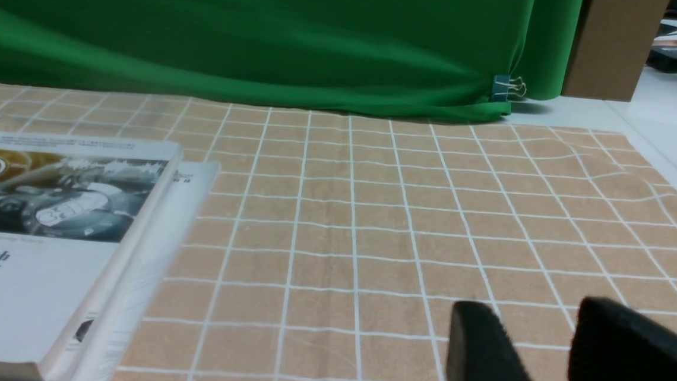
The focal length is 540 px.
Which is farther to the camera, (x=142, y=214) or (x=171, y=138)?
(x=171, y=138)

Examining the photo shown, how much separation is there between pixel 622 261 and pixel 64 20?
613mm

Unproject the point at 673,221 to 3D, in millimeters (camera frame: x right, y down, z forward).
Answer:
(273, 25, 442)

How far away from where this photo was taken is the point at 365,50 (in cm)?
61.6

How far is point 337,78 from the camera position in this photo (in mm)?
633

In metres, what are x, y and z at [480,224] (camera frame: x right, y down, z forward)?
(0.111, 0.027, 0.420)

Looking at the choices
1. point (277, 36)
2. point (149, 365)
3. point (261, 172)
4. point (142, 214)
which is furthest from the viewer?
point (277, 36)

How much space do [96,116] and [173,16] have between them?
0.14 m

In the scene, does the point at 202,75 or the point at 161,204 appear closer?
the point at 161,204

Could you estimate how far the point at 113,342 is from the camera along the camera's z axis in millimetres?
296

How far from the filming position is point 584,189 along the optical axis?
0.48 m

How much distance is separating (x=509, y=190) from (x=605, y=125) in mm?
214

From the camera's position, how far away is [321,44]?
0.61 meters

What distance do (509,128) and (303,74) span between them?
241 mm

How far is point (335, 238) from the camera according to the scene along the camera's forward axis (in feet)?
1.28

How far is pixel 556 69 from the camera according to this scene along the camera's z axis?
63.1 cm

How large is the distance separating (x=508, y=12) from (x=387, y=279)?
1.237 feet

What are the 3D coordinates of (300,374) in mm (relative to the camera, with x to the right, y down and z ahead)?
(-20, 97, 283)

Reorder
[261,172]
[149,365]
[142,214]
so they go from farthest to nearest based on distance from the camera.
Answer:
[261,172] → [142,214] → [149,365]

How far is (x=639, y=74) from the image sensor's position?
676 millimetres

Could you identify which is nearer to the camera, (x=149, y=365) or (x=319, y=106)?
(x=149, y=365)

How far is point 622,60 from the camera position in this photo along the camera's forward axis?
0.67m

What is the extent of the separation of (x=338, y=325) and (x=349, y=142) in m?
0.26
